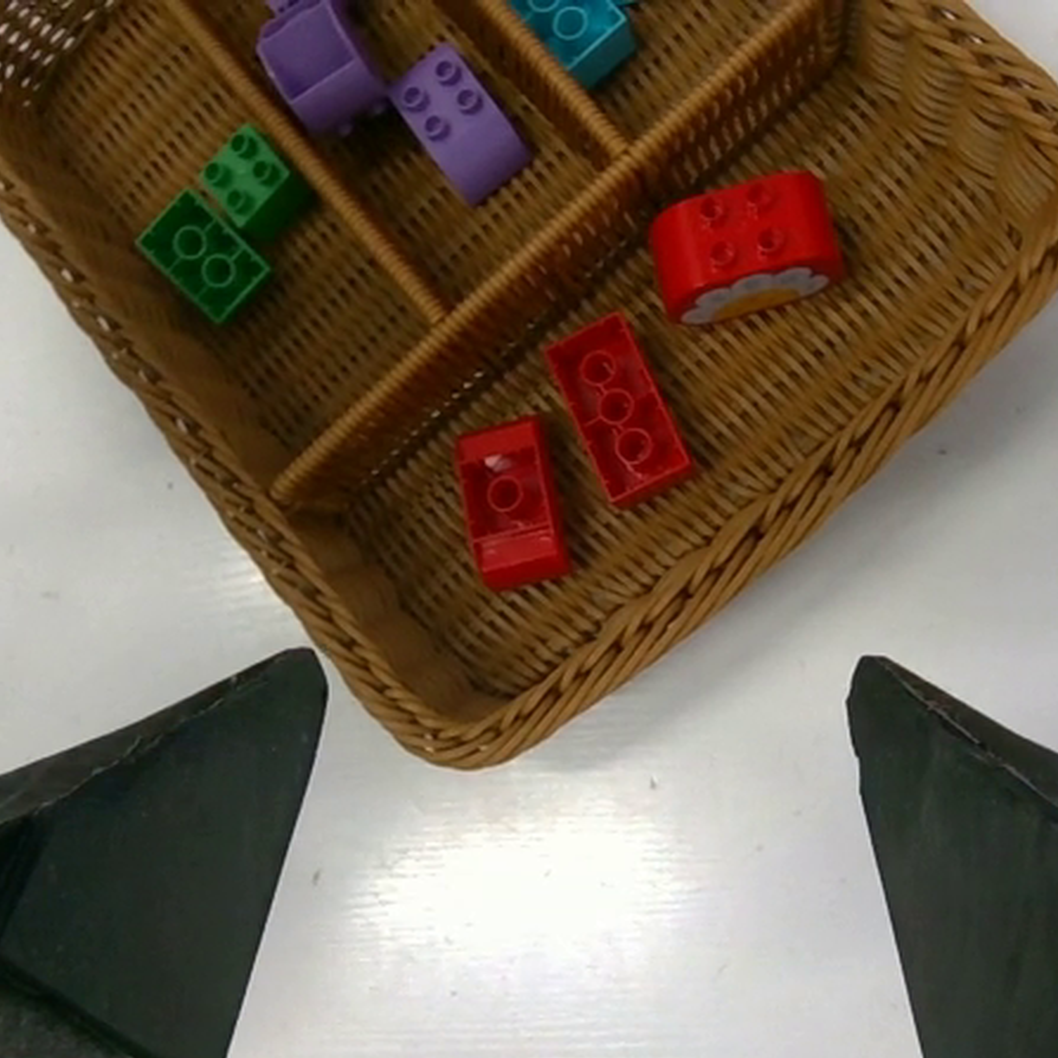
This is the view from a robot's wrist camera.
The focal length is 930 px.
Q: When the purple brick at x=450, y=112 is pulled away from the small green brick at x=209, y=261, which side of the purple brick at x=450, y=112 goes first, left or right?
(A) left
(B) right
A: (B) right
Q: To shift a zoomed-in viewing window from the purple brick at x=450, y=112 over to the red lego at x=751, y=247, would the window move right or left?
(A) right
(B) left
A: (A) right
Q: Sweeping your eyes across this photo in one direction, from which side, right or left, should you start so that the small green brick at x=209, y=261 is seen before the red lego at x=751, y=247?
(A) left
(B) right
A: (A) left
Q: Should a person facing the camera turn left to look at the wicker tray at x=10, y=81?
(A) yes
(B) no
A: (B) no
Q: With the least rotation, the arm should get the wicker tray at x=10, y=81 off the edge of the image. Should the camera yaw right or left?
(A) right
(B) left
A: (A) right
